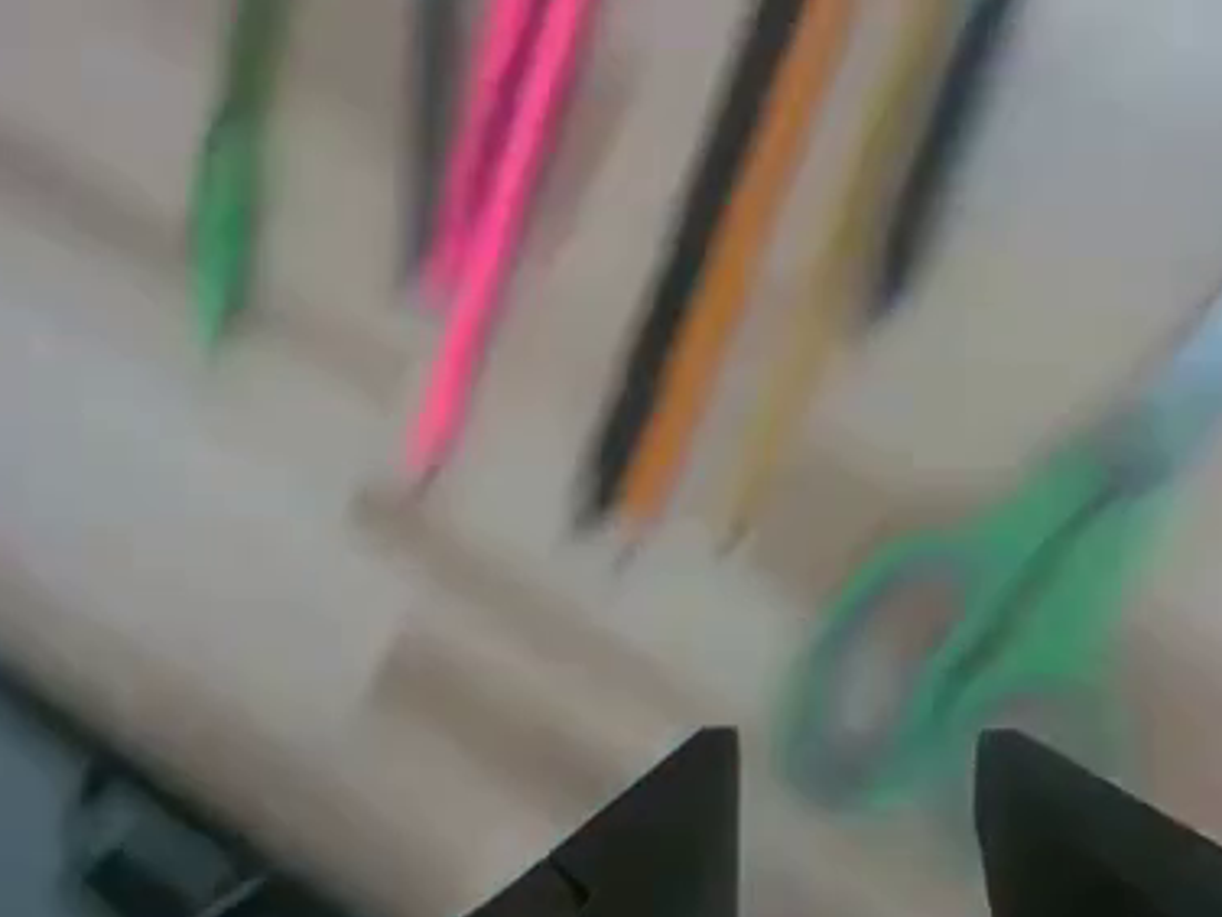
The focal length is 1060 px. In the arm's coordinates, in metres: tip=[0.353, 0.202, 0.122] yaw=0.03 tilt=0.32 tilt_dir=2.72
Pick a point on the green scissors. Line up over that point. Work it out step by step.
Green scissors: pixel (1005, 586)
Going straight down, the gripper lands at: (977, 546)
Error right in the image ≈ 0.007 m
Error up in the image ≈ -0.008 m
Image right, in the arm's axes = (cos(yaw), sin(yaw)) = (cos(0.03), sin(0.03)) = (1.000, 0.030)
Image up, in the arm's axes = (-sin(yaw), cos(yaw)) = (-0.030, 1.000)
Move = error right × image right + error up × image up = 0.007 × (1.000, 0.030) + (-0.008) × (-0.030, 1.000) = (0.007, -0.008) m
New position = tip + move = (0.353, 0.202) + (0.007, -0.008) = (0.360, 0.194) m
Distance to move = √(0.007² + (-0.008)²) = 0.011 m
Lined up before the move (within 0.02 m)? 0.011 < 0.02, so yes
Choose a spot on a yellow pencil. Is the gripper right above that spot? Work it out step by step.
Yellow pencil: pixel (833, 294)
Going straight down, the gripper lands at: (977, 546)
Error right in the image ≈ -0.033 m
Error up in the image ≈ 0.054 m
Image right, in the arm's axes = (cos(yaw), sin(yaw)) = (cos(0.03), sin(0.03)) = (1.000, 0.030)
Image up, in the arm's axes = (-sin(yaw), cos(yaw)) = (-0.030, 1.000)
Move = error right × image right + error up × image up = -0.033 × (1.000, 0.030) + 0.054 × (-0.030, 1.000) = (-0.035, 0.053) m
New position = tip + move = (0.353, 0.202) + (-0.035, 0.053) = (0.318, 0.255) m
Distance to move = √((-0.035)² + 0.053²) = 0.064 m
Lined up (within 0.02 m)? 0.064 ≥ 0.02, so no
